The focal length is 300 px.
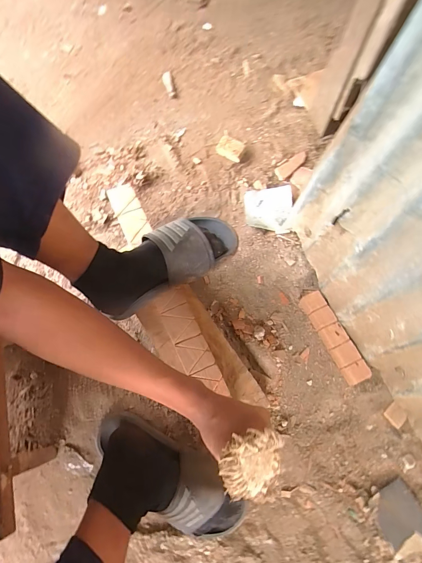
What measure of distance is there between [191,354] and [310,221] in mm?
363

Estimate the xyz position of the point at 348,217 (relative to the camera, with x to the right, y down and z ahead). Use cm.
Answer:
(23.7, -10.9, 50.8)

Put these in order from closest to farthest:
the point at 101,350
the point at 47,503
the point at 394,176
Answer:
the point at 101,350, the point at 394,176, the point at 47,503

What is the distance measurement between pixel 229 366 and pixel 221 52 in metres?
0.93

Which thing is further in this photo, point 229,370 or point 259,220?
point 259,220

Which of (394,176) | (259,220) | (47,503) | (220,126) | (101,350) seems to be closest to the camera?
(101,350)

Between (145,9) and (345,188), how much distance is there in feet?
3.73

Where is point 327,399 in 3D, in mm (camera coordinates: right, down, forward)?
(218, 222, 554)

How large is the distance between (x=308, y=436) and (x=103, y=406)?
0.37m

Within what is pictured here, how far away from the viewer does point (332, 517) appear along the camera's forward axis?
0.49 metres

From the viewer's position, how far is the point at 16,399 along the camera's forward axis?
521mm

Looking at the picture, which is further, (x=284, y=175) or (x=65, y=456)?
(x=284, y=175)

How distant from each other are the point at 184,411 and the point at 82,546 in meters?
0.19

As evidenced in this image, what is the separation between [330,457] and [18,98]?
2.214 feet

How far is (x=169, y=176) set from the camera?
740mm

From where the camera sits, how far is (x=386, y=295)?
1.528ft

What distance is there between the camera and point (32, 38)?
0.96 metres

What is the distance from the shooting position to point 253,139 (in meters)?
0.80

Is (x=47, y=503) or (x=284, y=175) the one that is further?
(x=284, y=175)

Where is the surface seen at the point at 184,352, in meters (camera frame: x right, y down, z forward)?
(-0.043, 0.116, 0.484)

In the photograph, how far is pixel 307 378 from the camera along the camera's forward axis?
1.865 feet

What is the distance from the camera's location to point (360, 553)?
471 mm

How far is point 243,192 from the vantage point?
2.418ft
